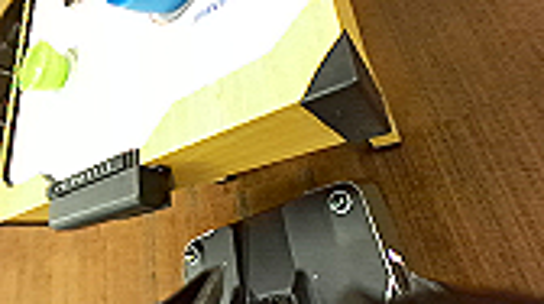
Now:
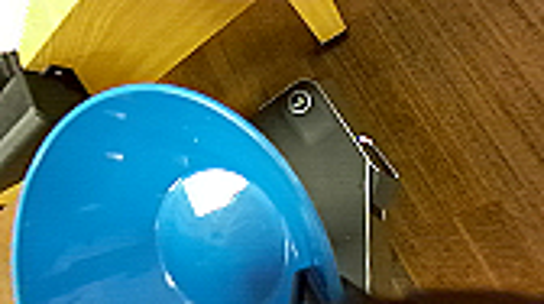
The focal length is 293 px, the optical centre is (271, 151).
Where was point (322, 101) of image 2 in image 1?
[361, 208]
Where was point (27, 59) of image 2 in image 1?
[144, 159]
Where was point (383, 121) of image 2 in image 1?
[420, 235]
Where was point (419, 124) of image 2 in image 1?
[455, 250]
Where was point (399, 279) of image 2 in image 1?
out of view
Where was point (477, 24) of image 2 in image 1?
[533, 171]
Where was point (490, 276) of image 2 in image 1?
out of view
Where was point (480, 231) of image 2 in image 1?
out of view
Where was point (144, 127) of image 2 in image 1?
hidden
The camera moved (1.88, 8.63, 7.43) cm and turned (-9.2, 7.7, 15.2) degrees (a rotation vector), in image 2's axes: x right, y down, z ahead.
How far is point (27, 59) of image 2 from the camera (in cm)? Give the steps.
Match in image 1: (144, 159)
Lens distortion: small
Without the rotation = (144, 159) rotated by (9.2, -7.7, -15.2) degrees = (95, 152)
Parallax in y = 152 - 59 = 93 px
Pixels from centre = 152 - 151 = 1 px
Depth = (focal length * move down - pixels from centre * move ahead) / parallax = (293 * 8.63 - 1 * 7.43) / 93 = (2528.59 - 7.43) / 93 = 2521.16 / 93 = 27.1 cm
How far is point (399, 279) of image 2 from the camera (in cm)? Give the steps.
Match in image 1: out of view, so can't triangulate
Depth by eye: about 87.3 cm
